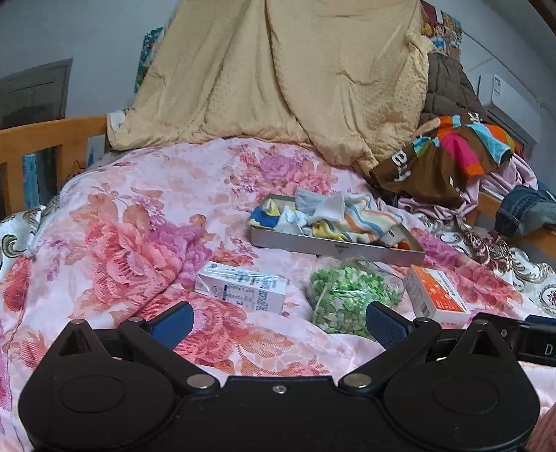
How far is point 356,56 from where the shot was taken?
1.040 metres

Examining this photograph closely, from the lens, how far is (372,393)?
0.054 metres

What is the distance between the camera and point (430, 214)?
27.06 inches

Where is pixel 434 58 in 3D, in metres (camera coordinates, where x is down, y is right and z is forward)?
(-0.718, 0.651, 0.816)

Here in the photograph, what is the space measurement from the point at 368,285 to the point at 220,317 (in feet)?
0.685

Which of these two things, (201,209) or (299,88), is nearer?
(201,209)

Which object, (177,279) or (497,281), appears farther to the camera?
(497,281)

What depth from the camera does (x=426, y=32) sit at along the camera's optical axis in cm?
109.0

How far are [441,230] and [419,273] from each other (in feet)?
0.955

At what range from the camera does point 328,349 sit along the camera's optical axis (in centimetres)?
27.5

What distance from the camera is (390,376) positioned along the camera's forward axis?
5.9cm

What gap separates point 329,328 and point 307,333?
4.7cm

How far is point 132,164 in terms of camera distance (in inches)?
18.55

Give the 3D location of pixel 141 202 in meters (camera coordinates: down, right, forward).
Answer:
(-0.037, -0.209, 0.371)

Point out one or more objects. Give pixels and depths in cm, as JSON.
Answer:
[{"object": "white carton", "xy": [241, 286], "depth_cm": 31.1}, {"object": "beige blanket", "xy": [277, 72], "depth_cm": 98.0}]

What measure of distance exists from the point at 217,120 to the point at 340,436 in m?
0.936

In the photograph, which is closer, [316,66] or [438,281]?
[438,281]

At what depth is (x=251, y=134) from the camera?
862 mm
